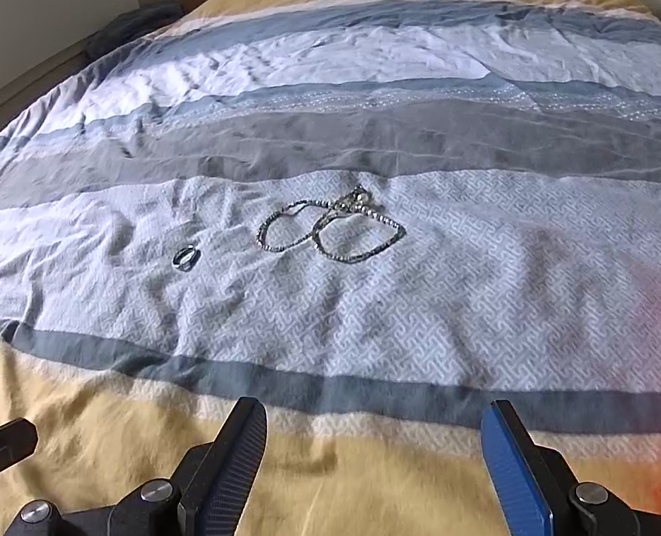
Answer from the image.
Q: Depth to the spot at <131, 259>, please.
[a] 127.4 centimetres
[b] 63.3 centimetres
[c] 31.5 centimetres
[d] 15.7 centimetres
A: [c] 31.5 centimetres
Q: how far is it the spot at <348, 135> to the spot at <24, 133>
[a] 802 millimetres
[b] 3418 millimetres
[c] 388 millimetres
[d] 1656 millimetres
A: [a] 802 millimetres
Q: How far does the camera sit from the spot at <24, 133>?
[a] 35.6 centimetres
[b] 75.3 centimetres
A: [b] 75.3 centimetres
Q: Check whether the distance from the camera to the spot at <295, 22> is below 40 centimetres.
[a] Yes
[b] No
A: [b] No
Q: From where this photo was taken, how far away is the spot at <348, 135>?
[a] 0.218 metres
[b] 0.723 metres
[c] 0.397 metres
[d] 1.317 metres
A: [c] 0.397 metres
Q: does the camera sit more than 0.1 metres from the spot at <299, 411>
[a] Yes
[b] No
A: [a] Yes
